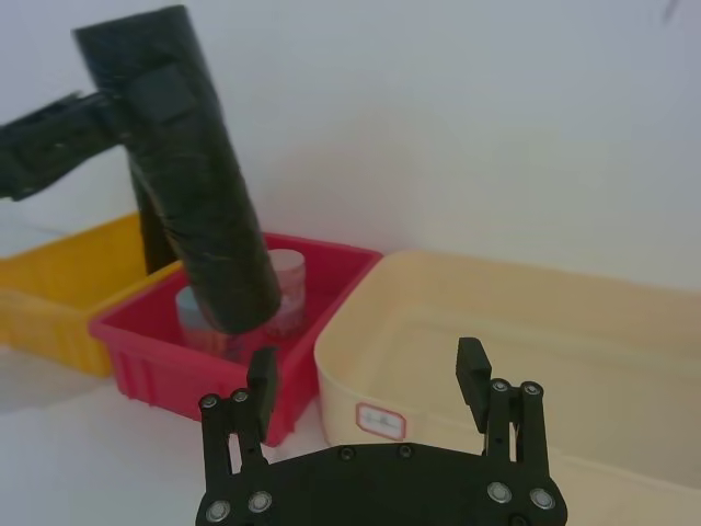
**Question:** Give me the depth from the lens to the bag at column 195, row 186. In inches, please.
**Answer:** 7.8 in.

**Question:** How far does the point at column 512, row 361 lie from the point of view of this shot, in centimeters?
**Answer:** 41.4 cm.

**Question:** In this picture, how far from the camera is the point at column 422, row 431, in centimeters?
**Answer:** 24.7 cm.

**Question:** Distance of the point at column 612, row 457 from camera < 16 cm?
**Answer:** Nope.

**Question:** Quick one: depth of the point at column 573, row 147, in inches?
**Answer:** 15.1 in.

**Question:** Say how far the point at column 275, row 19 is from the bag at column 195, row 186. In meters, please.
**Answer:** 0.321 m.

